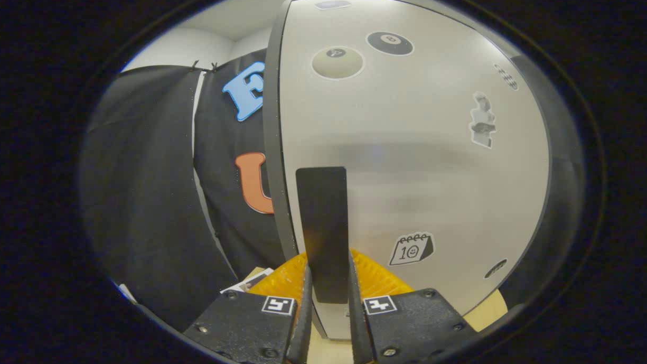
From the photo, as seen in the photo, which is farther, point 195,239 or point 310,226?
point 195,239

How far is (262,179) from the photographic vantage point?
0.771 m

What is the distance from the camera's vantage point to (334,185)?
10.4cm

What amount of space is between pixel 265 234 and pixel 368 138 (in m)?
0.834

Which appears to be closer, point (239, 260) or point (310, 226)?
point (310, 226)

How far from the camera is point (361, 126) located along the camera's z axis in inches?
5.13

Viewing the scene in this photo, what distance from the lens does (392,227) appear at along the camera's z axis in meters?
0.141

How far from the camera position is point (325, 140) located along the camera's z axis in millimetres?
138

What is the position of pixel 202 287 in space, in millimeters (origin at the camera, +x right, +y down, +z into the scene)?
(-800, 765, 694)

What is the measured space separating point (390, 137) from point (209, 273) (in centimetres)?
128.2

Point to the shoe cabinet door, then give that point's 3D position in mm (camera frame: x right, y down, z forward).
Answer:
(412, 151), at (72, -29, 126)

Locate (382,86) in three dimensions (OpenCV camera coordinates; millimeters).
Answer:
(49, -94, 119)

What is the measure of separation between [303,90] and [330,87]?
2.4 cm

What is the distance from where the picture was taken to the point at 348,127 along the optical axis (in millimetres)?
133

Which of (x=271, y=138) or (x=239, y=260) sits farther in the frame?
(x=239, y=260)

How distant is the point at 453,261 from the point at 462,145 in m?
0.145

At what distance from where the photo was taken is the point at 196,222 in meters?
0.848

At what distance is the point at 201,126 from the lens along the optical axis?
0.857 meters
